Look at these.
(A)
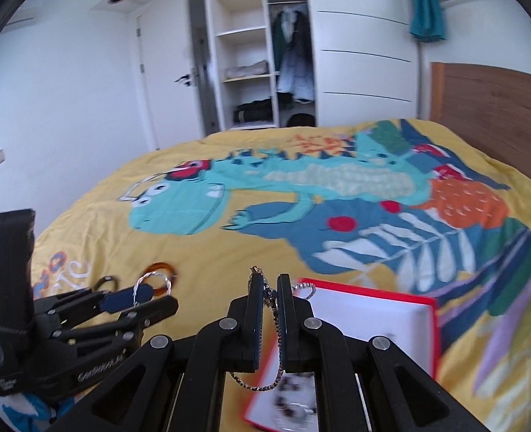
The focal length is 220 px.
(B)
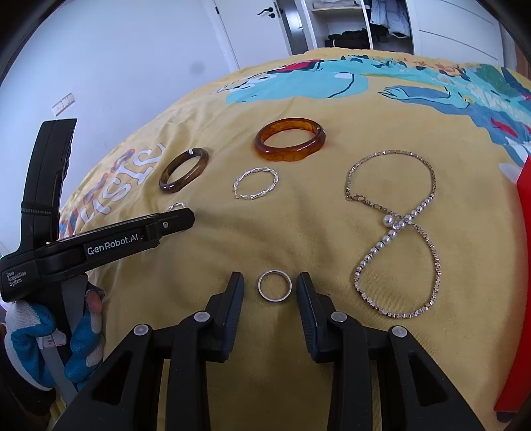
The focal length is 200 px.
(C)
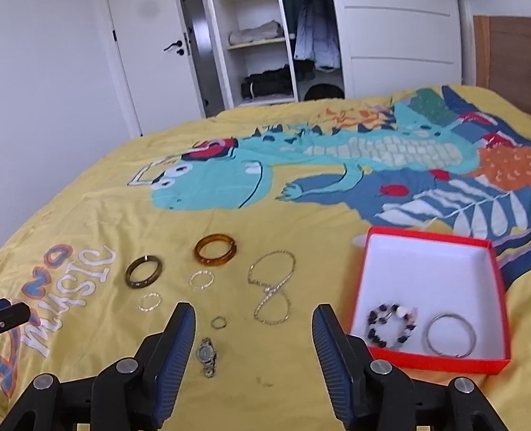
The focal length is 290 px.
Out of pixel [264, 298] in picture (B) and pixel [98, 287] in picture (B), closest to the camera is pixel [264, 298] in picture (B).
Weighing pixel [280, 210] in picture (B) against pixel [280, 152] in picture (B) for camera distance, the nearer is pixel [280, 210] in picture (B).
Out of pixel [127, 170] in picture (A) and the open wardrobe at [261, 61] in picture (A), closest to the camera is pixel [127, 170] in picture (A).
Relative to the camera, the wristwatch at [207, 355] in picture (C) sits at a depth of 0.333 metres.
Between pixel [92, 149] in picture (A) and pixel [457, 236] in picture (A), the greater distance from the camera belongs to pixel [92, 149] in picture (A).
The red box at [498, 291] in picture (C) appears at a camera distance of 0.292 metres.
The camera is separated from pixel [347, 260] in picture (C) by 0.430 metres.
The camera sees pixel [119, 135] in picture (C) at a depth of 2.289 metres.
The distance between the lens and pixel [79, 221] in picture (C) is 0.686 metres.
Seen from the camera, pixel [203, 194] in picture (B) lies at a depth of 0.187 metres.
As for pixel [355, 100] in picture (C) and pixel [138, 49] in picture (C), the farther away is pixel [138, 49] in picture (C).
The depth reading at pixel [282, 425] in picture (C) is 0.244 metres.
